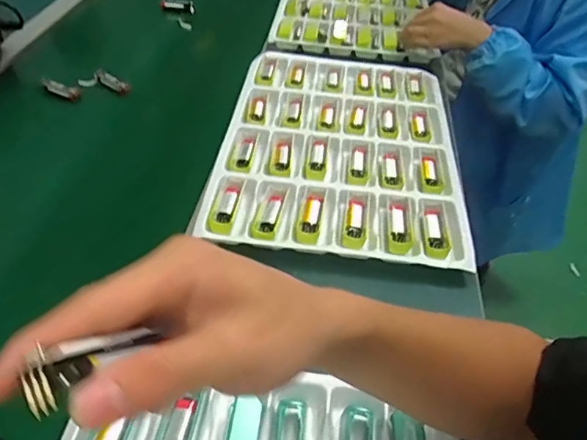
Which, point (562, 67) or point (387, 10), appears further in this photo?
point (387, 10)

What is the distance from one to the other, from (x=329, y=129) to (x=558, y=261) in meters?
1.13

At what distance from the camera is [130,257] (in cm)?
91.3

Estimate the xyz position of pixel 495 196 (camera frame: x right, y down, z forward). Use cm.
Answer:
(45.4, -5.4, 112.4)

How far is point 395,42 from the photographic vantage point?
2.901 ft

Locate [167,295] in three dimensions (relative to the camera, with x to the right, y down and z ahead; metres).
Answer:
(-0.049, 0.030, 0.199)

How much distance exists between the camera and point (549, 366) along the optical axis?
0.33 meters

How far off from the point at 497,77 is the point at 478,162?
0.26 meters

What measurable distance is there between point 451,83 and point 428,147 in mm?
450

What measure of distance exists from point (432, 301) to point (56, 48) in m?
1.38

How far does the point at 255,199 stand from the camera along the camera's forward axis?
2.029ft

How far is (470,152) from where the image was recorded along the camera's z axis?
102.6 cm

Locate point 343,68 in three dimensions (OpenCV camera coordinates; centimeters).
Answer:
(8.4, -25.2, 83.9)

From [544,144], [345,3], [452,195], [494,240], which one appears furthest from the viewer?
[494,240]

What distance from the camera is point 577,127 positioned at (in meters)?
0.90

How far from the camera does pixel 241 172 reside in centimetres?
64.0

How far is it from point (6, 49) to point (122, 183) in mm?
282

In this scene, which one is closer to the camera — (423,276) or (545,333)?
(423,276)

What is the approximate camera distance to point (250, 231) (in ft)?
1.87

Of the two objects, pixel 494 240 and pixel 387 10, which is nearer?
pixel 387 10

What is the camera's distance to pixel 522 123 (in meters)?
0.87

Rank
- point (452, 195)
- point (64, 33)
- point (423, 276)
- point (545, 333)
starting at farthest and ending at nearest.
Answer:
point (545, 333) → point (64, 33) → point (452, 195) → point (423, 276)

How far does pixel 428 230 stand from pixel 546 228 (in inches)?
34.56
